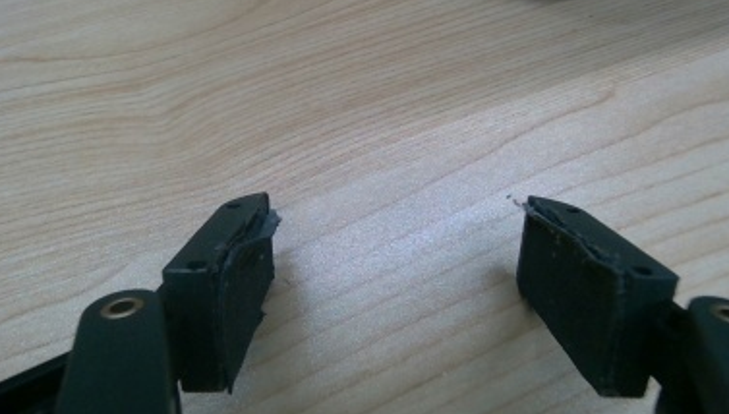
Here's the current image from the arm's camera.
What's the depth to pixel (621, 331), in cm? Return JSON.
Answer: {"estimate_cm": 6.6}
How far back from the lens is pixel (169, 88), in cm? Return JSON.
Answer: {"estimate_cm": 13.9}
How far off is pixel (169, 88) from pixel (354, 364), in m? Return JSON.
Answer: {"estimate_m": 0.108}
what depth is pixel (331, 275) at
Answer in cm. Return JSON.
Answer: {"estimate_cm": 10.9}
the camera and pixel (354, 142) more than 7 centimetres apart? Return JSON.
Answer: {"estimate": true}
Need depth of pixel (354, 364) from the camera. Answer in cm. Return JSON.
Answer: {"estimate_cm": 9.8}
